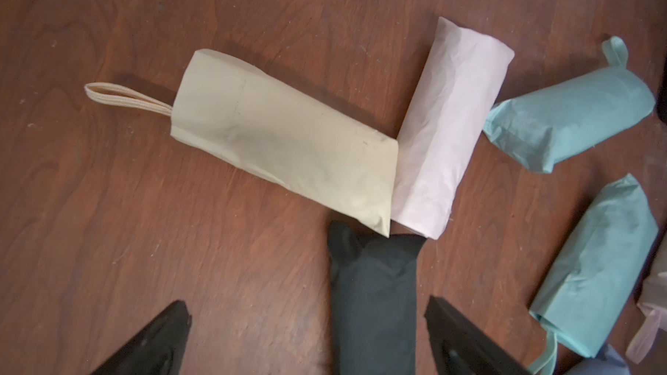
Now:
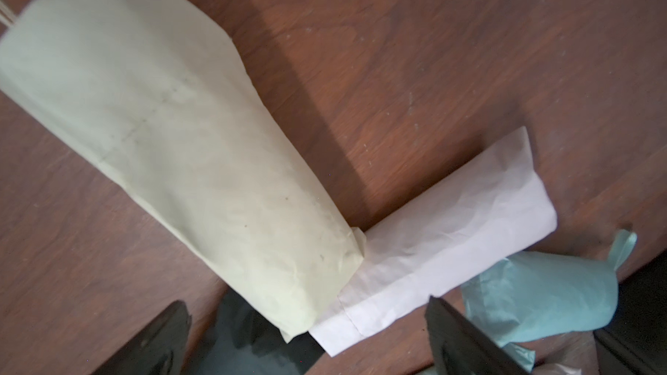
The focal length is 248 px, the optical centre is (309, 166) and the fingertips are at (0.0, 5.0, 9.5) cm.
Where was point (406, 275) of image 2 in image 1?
[433, 136]
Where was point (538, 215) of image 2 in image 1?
[486, 45]
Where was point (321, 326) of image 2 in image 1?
[404, 212]
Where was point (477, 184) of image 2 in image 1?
[435, 60]
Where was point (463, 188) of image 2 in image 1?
[430, 69]
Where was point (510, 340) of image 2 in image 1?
[560, 155]
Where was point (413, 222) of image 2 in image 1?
[416, 109]
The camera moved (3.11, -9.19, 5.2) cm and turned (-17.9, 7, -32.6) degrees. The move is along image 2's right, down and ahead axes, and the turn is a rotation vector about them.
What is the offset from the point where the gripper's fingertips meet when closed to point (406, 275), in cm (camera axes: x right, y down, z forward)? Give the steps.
Match in image 1: (433, 136)
Lens distortion: small
Corrected for the turn = (433, 136) rotated by (17.9, -7, 32.6) degrees = (421, 126)
Disparity in y = 126 - 275 = -149 px
Pixels from centre = 126 - 166 = -40 px
Depth = (focal length · move down - pixels from centre · move ahead) / disparity = (248 · (-9.19) - (-40) · 5.2) / (-149) = (-2279.12 - (-208)) / (-149) = -2071.12 / (-149) = 13.9 cm
Right of the camera ≈ 5.5 cm
Down from the camera ≈ 5.7 cm
From the fingertips = (right, down, depth) - fingertips = (5.5, 5.7, 13.9) - (0.0, 5.0, 9.5) = (5.5, 0.7, 4.4) cm
Would closing now pinch that exact spot? no
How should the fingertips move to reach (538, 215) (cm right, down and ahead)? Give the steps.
Match in image 1: (486, 45)
Lens distortion: small, but non-square pixels can throw off triangulation
Depth ≈ 14.4 cm
Right of the camera ≈ 13.3 cm
Down from the camera ≈ 2.6 cm
From the fingertips = (right, down, depth) - fingertips = (13.3, 2.6, 14.4) - (0.0, 5.0, 9.5) = (13.3, -2.4, 4.9) cm
Would closing now pinch that exact spot? no
